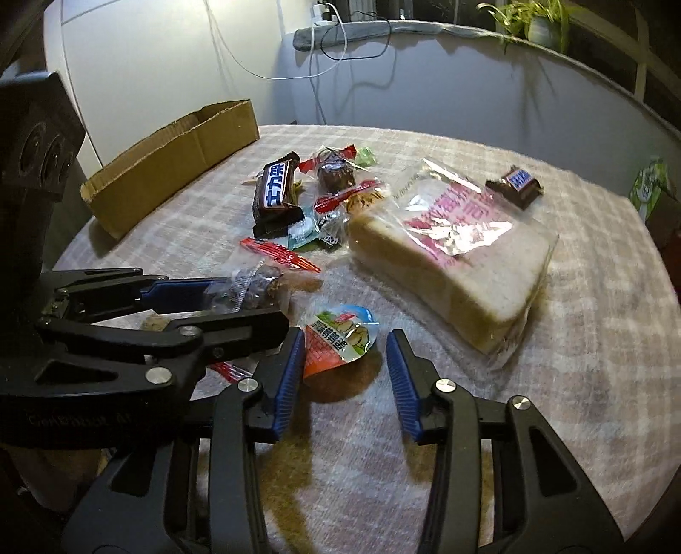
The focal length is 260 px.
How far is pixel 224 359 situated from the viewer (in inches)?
3.51

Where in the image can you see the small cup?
[343,337]

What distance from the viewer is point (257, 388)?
0.072 meters

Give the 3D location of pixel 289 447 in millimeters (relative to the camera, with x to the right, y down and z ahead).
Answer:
(-24, 79, 96)

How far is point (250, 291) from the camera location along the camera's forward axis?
0.408ft

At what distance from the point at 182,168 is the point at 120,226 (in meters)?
0.103

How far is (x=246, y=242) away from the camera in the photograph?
0.152 meters

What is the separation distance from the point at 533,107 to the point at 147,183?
2.664ft

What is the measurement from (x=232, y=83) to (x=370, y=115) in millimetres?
410

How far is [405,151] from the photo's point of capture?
0.270 m

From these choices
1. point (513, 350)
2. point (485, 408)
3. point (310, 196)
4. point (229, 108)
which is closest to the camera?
point (485, 408)

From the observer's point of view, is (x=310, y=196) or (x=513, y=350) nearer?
(x=513, y=350)

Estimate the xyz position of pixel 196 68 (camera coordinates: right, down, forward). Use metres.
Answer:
(-0.327, -0.448, 0.387)

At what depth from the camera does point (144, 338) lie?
2.49 inches

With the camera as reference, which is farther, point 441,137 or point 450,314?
point 441,137

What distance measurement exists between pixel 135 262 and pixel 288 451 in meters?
0.214

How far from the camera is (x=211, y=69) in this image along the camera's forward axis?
0.425 metres

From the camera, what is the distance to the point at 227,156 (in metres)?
0.311
